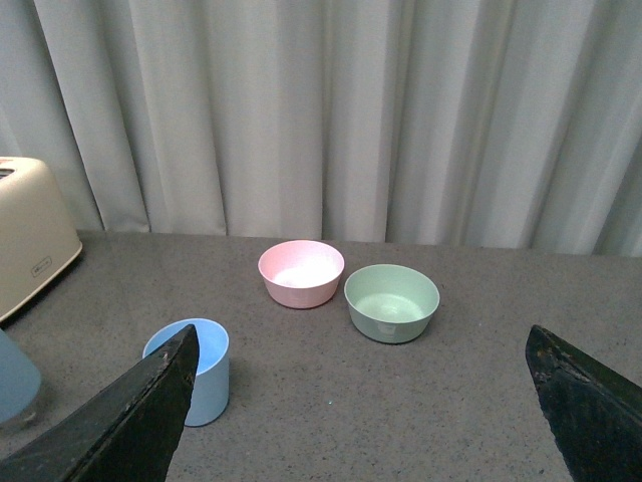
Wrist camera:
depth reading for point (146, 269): 25 inches.
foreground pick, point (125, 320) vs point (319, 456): Point (319, 456).
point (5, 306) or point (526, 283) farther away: Point (526, 283).
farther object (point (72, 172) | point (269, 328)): Point (72, 172).
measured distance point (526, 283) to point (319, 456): 16 inches.
